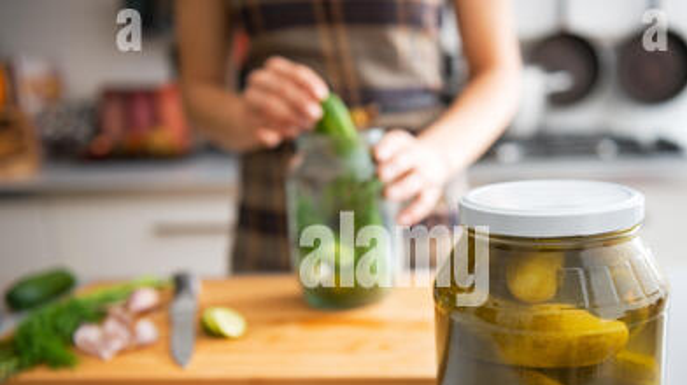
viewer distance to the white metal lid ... 61.9 centimetres.
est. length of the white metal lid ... 9.8 centimetres.
